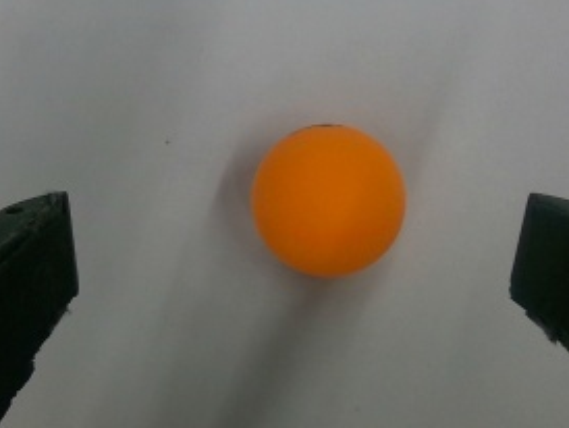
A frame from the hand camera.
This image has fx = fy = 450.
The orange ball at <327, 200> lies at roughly 11.3 centimeters from the camera.
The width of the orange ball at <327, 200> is 4.1 centimeters.
